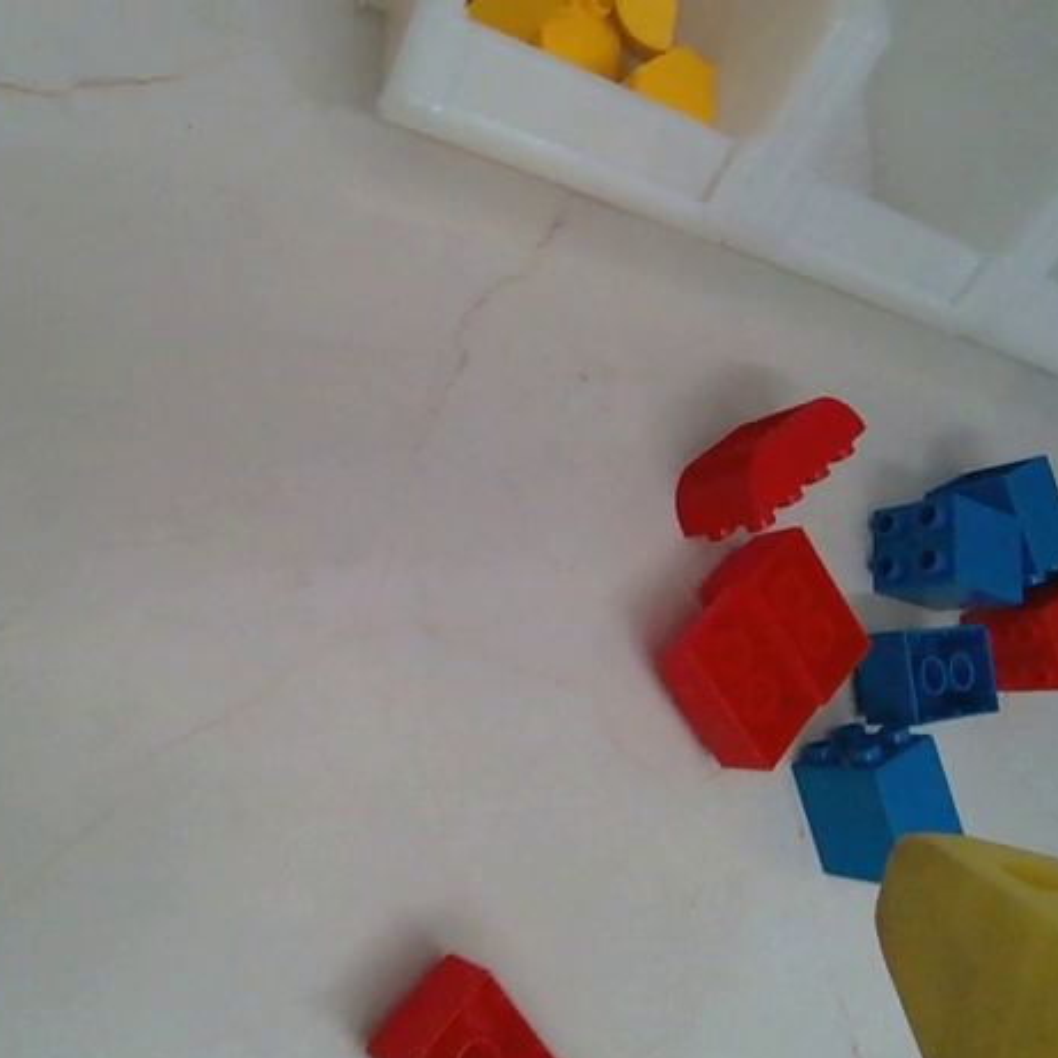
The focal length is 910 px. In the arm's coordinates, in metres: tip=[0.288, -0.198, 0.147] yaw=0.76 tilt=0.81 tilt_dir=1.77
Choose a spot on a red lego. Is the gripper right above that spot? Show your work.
Red lego: pixel (758, 471)
Going straight down, the gripper lands at: (152, 811)
Offset right in the image ~ 0.165 m
Offset up in the image ~ 0.092 m
Image right, in the arm's axes = (cos(yaw), sin(yaw)) = (cos(0.76), sin(0.76)) = (0.725, 0.689)
Image up, in the arm's axes = (-sin(yaw), cos(yaw)) = (-0.689, 0.725)
Move = offset right * image right + offset up * image up = 0.165 * (0.725, 0.689) + 0.092 * (-0.689, 0.725) = (0.056, 0.180) m
New position = tip + move = (0.288, -0.198) + (0.056, 0.180) = (0.344, -0.018) m
Length of the move = sqrt(0.056**2 + 0.180**2) = 0.189 m
Lined up (within 0.02 m)? 0.189 >= 0.02, so no
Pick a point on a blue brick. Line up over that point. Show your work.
Blue brick: pixel (946, 551)
Going straight down, the gripper lands at: (152, 811)
Offset right in the image ~ 0.254 m
Offset up in the image ~ 0.076 m
Image right, in the arm's axes = (cos(yaw), sin(yaw)) = (cos(0.76), sin(0.76)) = (0.725, 0.689)
Image up, in the arm's axes = (-sin(yaw), cos(yaw)) = (-0.689, 0.725)
Move = offset right * image right + offset up * image up = 0.254 * (0.725, 0.689) + 0.076 * (-0.689, 0.725) = (0.132, 0.230) m
New position = tip + move = (0.288, -0.198) + (0.132, 0.230) = (0.420, 0.032) m
Length of the move = sqrt(0.132**2 + 0.230**2) = 0.265 m
Lined up to begin with (within 0.02 m)? 0.265 >= 0.02, so no
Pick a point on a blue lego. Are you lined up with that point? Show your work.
Blue lego: pixel (875, 786)
Going straight down, the gripper lands at: (152, 811)
Offset right in the image ~ 0.208 m
Offset up in the image ~ 0.000 m
Image right, in the arm's axes = (cos(yaw), sin(yaw)) = (cos(0.76), sin(0.76)) = (0.725, 0.689)
Image up, in the arm's axes = (-sin(yaw), cos(yaw)) = (-0.689, 0.725)
Move = offset right * image right + offset up * image up = 0.208 * (0.725, 0.689) + 0.000 * (-0.689, 0.725) = (0.151, 0.143) m
New position = tip + move = (0.288, -0.198) + (0.151, 0.143) = (0.439, -0.055) m
Length of the move = sqrt(0.151**2 + 0.143**2) = 0.208 m
Lined up (within 0.02 m)? 0.208 >= 0.02, so no
